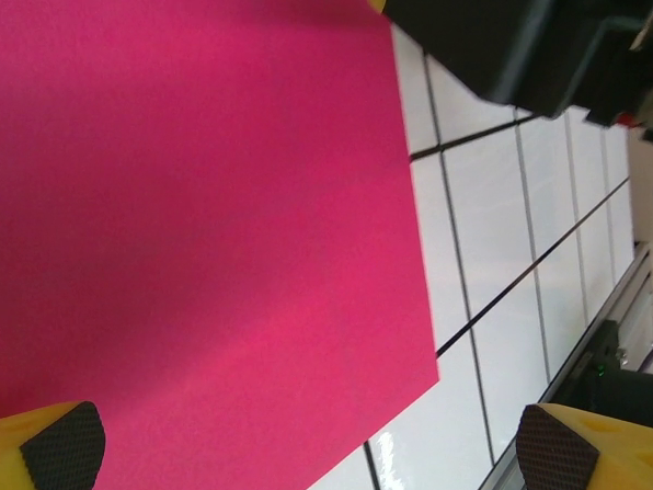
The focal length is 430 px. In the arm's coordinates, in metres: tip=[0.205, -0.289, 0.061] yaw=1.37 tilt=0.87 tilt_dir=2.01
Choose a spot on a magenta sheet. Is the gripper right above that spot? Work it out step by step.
Magenta sheet: pixel (187, 246)
Where the gripper would land: (192, 379)
Offset right in the image ≈ -0.001 m
Offset up in the image ≈ 0.041 m
Image right, in the arm's axes = (cos(yaw), sin(yaw)) = (cos(1.37), sin(1.37)) = (0.199, 0.980)
Image up, in the arm's axes = (-sin(yaw), cos(yaw)) = (-0.980, 0.199)
Move = offset right × image right + offset up × image up = -0.001 × (0.199, 0.980) + 0.041 × (-0.980, 0.199) = (-0.040, 0.007) m
Target = tip + move = (0.205, -0.289) + (-0.040, 0.007) = (0.165, -0.282) m
Length of the move = √((-0.040)² + 0.007²) = 0.041 m
Lined up (within 0.02 m)? 0.041 ≥ 0.02, so no
